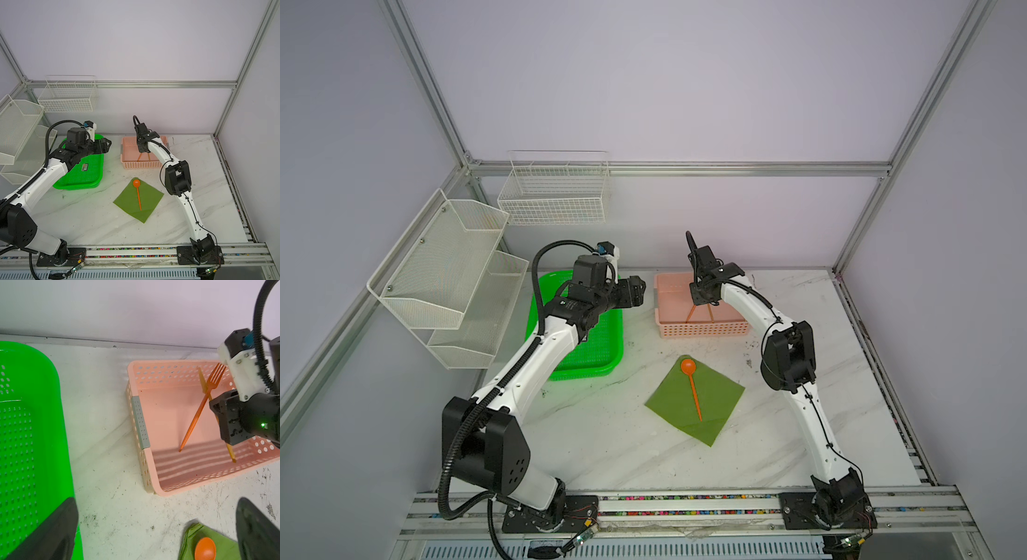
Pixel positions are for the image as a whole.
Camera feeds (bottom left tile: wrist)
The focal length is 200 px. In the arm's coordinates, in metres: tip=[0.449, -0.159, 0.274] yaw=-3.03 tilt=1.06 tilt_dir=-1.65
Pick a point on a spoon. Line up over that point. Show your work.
Spoon: pixel (205, 553)
Going straight down, the gripper lands at: (101, 524)
Gap right in the picture ≈ 0.166 m
Gap up in the picture ≈ -0.037 m
Picture right, in the arm's axes = (cos(yaw), sin(yaw)) = (cos(-3.03), sin(-3.03)) = (-0.994, -0.111)
Picture up, in the arm's axes = (-sin(yaw), cos(yaw)) = (0.111, -0.994)
Move = gap right × picture right + gap up × picture up = 0.166 × (-0.994, -0.111) + (-0.037) × (0.111, -0.994) = (-0.169, 0.018) m
New position = tip + move = (0.449, -0.159) + (-0.169, 0.018) = (0.280, -0.141) m
Distance to move = √((-0.169)² + 0.018²) = 0.170 m
Lined up to begin with (within 0.02 m)? 0.170 ≥ 0.02, so no
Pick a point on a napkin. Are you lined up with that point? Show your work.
Napkin: pixel (224, 550)
Going straight down, the gripper lands at: (101, 524)
Gap right in the picture ≈ 0.210 m
Gap up in the picture ≈ -0.035 m
Picture right, in the arm's axes = (cos(yaw), sin(yaw)) = (cos(-3.03), sin(-3.03)) = (-0.994, -0.111)
Picture up, in the arm's axes = (-sin(yaw), cos(yaw)) = (0.111, -0.994)
Move = gap right × picture right + gap up × picture up = 0.210 × (-0.994, -0.111) + (-0.035) × (0.111, -0.994) = (-0.213, 0.011) m
New position = tip + move = (0.449, -0.159) + (-0.213, 0.011) = (0.236, -0.148) m
Distance to move = √((-0.213)² + 0.011²) = 0.213 m
Lined up (within 0.02 m)? 0.213 ≥ 0.02, so no
